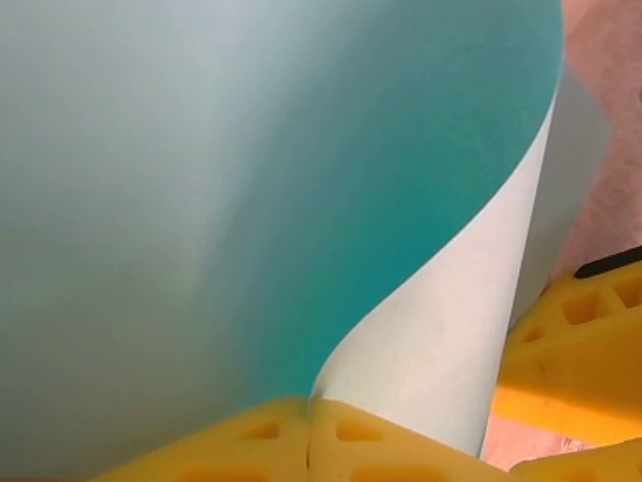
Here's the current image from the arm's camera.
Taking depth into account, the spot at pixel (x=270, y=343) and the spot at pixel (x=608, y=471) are 0.061 m apart.
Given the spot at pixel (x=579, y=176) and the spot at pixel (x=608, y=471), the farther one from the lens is the spot at pixel (x=579, y=176).
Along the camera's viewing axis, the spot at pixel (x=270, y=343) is 0.094 m out.
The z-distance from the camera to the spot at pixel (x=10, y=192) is 0.064 m.
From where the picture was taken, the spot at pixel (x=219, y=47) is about 0.076 m away.
